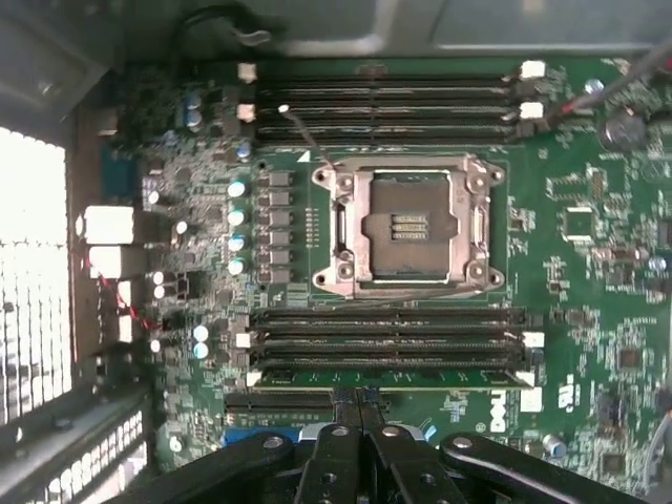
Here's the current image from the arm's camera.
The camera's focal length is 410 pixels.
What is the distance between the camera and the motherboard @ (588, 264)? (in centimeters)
22.2
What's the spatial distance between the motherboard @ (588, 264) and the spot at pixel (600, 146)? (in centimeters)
6.4
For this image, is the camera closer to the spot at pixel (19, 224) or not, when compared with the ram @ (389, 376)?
Yes
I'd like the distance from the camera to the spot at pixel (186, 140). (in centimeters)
22.5
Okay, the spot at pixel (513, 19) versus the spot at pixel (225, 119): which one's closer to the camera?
spot at pixel (513, 19)
